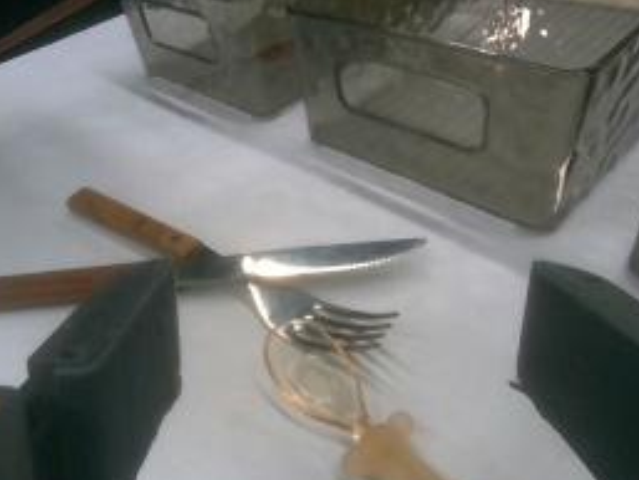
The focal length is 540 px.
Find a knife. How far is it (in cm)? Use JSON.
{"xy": [45, 287], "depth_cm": 24.3}
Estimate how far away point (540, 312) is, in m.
0.09
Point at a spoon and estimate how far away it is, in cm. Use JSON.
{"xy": [317, 381], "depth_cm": 20.0}
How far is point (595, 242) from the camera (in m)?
0.23
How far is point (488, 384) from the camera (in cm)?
19.0
